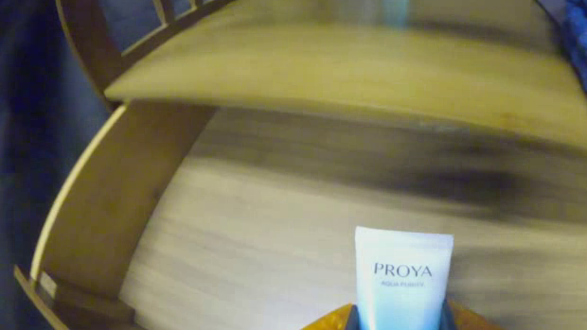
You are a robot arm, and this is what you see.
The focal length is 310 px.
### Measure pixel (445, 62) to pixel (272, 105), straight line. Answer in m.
0.107 m

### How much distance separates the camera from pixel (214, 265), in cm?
23.6 cm

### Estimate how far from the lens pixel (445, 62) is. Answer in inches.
6.5 in

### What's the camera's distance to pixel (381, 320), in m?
0.110 m

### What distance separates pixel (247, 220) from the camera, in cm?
25.4 cm

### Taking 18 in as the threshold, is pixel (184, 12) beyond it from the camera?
no

